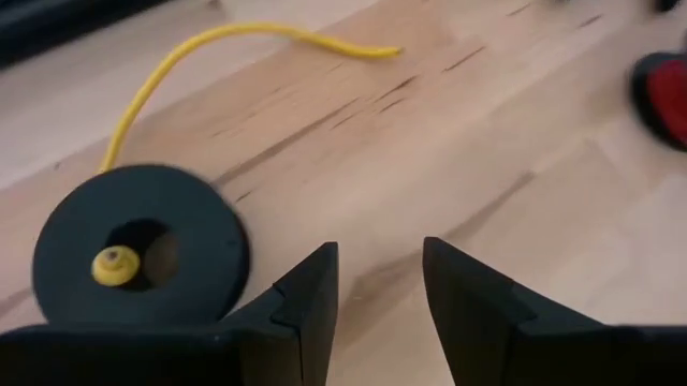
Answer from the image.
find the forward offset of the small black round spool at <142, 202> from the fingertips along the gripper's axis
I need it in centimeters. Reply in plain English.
Depth-wise, along the approach, the small black round spool at <142, 202> lies in front of the fingers by 1.7 cm.

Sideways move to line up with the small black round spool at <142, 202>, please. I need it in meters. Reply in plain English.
The left/right displacement of the small black round spool at <142, 202> relative to the tool tip is 0.082 m to the left.

